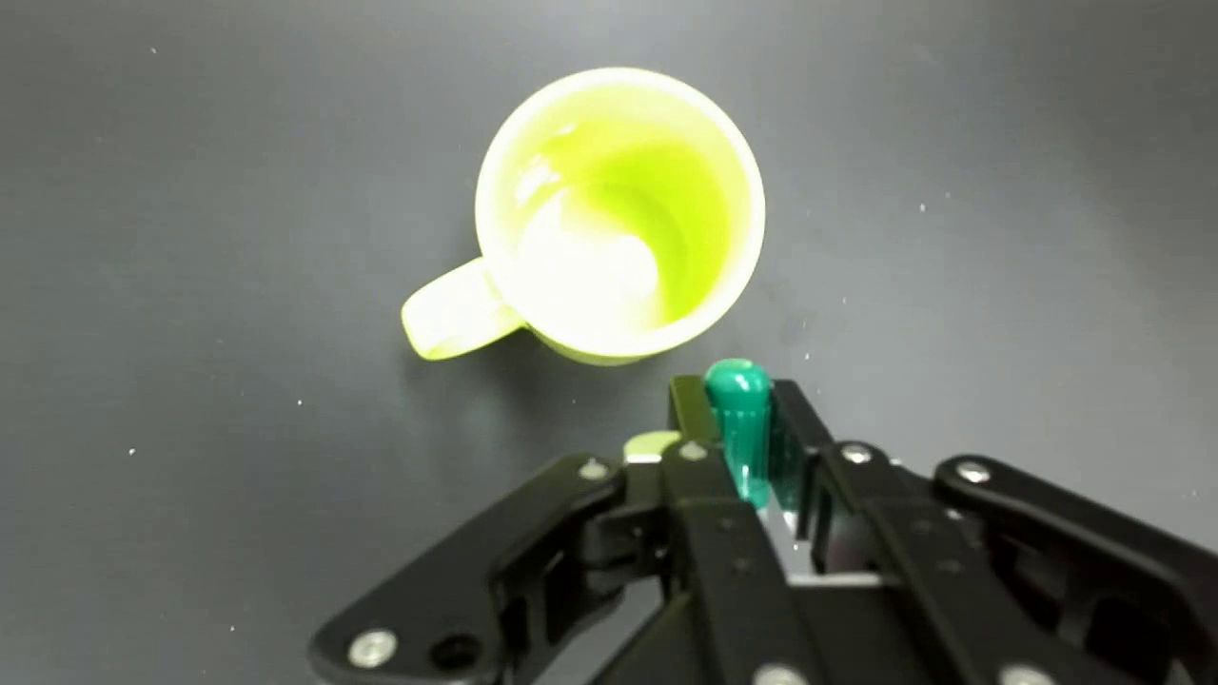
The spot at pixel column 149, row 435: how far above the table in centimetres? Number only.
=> 0.0
